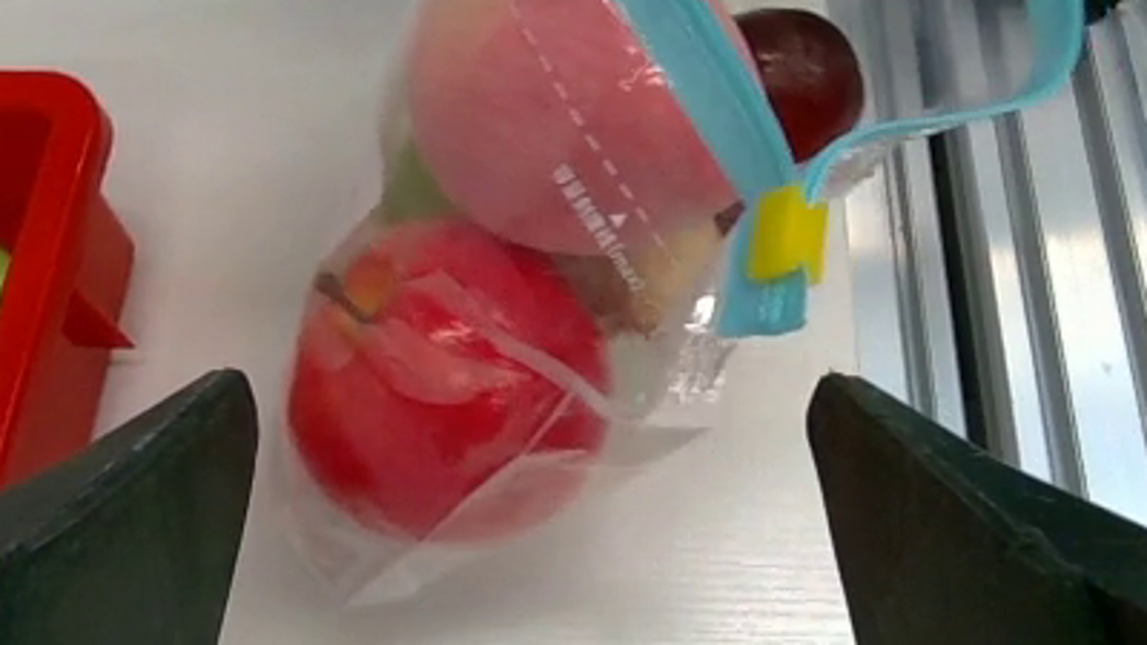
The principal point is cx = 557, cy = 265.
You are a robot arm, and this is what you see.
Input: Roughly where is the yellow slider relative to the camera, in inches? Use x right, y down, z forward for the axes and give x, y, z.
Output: (1.4, -0.2, 6.6)
